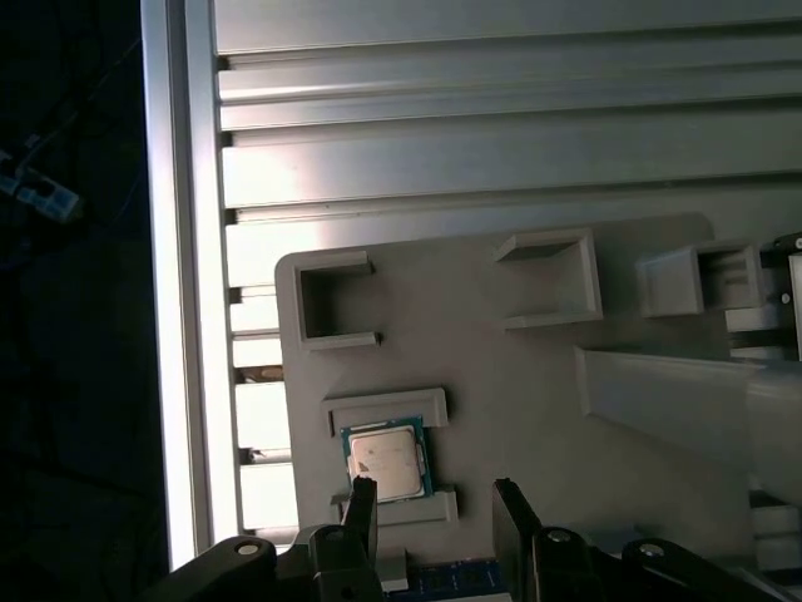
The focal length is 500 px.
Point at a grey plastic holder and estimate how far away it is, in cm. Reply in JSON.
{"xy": [697, 291], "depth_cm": 20.4}
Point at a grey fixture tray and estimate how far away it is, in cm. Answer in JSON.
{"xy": [439, 301], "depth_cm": 24.1}
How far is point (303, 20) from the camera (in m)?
0.25
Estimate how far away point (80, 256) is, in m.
1.07
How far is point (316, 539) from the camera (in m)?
0.10
